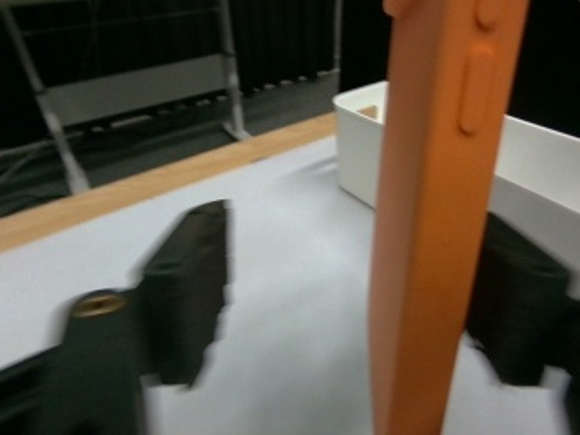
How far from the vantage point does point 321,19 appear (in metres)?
2.442

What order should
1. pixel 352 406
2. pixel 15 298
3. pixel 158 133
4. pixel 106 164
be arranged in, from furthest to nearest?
pixel 158 133
pixel 106 164
pixel 15 298
pixel 352 406

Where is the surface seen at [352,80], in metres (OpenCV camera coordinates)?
(0.236, -0.516, 1.472)

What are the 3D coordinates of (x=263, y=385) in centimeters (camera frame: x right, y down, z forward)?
(-1.6, 10.4, 24.3)

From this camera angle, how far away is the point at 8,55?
166.5 cm

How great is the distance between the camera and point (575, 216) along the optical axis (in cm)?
22.1

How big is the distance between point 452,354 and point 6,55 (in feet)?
6.964

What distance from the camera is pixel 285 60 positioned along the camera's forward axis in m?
2.431

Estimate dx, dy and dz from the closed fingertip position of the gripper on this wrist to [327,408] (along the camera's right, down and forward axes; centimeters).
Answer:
(0.9, 10.6, 11.8)

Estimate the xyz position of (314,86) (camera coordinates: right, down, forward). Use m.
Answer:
(0.158, -0.841, 2.508)

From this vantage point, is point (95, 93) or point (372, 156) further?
point (95, 93)

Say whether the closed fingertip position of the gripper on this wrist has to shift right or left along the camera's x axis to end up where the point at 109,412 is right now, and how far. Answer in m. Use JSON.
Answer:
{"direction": "left", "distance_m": 0.035}

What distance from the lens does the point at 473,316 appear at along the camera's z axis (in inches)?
3.43

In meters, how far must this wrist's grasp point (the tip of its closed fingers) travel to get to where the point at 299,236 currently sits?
0.245

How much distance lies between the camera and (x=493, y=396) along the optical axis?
0.759 ft

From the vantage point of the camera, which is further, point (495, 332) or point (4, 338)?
point (4, 338)

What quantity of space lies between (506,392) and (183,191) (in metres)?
0.338

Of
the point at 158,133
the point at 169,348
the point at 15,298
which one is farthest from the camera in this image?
the point at 158,133

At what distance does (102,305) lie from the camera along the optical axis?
0.069 m

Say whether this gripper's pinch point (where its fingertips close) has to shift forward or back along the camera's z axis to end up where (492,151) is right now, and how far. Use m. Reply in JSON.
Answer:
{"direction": "back", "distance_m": 0.043}

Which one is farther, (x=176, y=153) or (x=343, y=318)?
(x=176, y=153)

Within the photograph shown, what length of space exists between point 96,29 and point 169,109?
655 millimetres

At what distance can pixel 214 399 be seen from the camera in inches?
9.33

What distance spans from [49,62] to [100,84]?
213 millimetres

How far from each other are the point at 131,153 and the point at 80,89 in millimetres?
408

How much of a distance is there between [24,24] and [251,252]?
5.323ft

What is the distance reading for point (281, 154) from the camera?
48.2 centimetres
